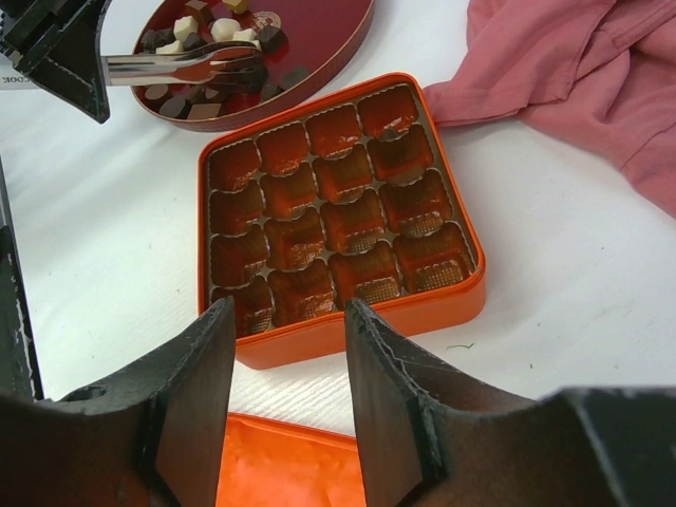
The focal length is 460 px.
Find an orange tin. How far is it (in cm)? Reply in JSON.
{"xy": [334, 221], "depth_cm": 34.2}
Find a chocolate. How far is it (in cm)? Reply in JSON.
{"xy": [271, 37], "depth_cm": 48.2}
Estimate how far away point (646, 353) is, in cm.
25.6
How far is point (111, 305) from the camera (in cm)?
41.6
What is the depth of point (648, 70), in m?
0.32
